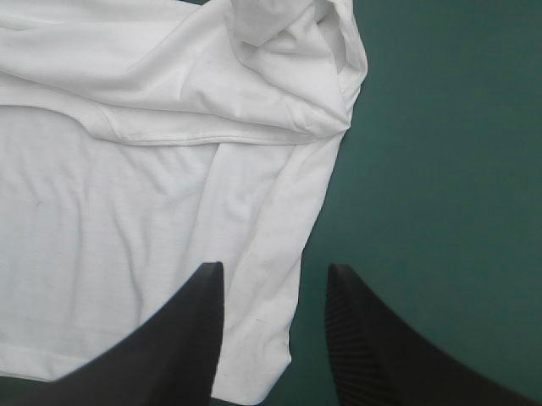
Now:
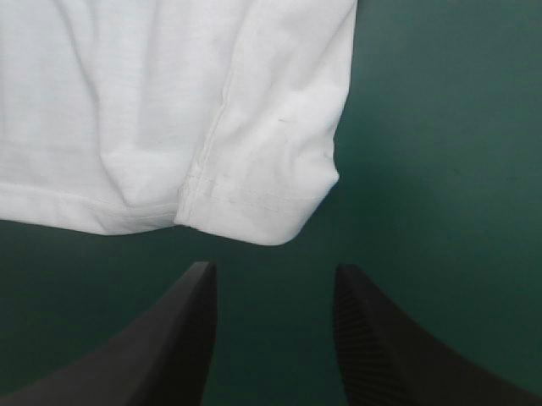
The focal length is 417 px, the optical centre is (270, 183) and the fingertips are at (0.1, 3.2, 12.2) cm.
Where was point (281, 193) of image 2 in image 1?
[256, 370]
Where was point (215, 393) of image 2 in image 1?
out of view
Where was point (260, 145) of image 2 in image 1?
[244, 336]
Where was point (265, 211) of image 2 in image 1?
[246, 381]
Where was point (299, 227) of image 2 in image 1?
[266, 394]
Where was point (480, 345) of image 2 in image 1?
out of view
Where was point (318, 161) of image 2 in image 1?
[279, 349]
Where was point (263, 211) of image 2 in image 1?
[245, 381]
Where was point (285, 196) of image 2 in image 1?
[259, 372]
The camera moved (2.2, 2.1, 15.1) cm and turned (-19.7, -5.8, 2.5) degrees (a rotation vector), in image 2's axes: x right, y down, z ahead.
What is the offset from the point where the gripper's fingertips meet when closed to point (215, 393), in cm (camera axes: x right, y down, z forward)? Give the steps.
Match in image 1: out of view, so can't triangulate
Depth by eye ~ 24.6 cm
Right of the camera = (x - centre x) * depth / focal length = (215 - 270) * 24.6 / 417 = -3.2 cm
Down from the camera = (y - centre y) * depth / focal length = (393 - 183) * 24.6 / 417 = 12.4 cm
From the fingertips = (right, down, depth) - fingertips = (-3.2, 12.4, 24.6) - (0.1, 3.2, 12.2) = (-3.3, 9.2, 12.4) cm
Between the fingers? no
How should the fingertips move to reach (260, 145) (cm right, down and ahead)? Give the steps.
Match in image 1: (244, 336)
Lens distortion: small
Without the rotation = (244, 336) rotated by (19.7, 5.8, -2.5) degrees = (290, 186)
Disparity in y = 186 - 145 = 41 px
Pixels from centre = 186 - 183 = 3 px
Depth = (focal length * move down - pixels from centre * move ahead) / disparity = (417 * 2.1 - 3 * 15.1) / 41 = (875.7 - 45.3) / 41 = 830.4 / 41 = 20.3 cm
Right of the camera = (x - centre x) * depth / focal length = (260 - 270) * 20.3 / 417 = -0.5 cm
Down from the camera = (y - centre y) * depth / focal length = (145 - 183) * 20.3 / 417 = -1.8 cm
From the fingertips = (right, down, depth) - fingertips = (-0.5, -1.8, 20.3) - (0.1, 3.2, 12.2) = (-0.6, -5.0, 8.1) cm
Between the fingers? no
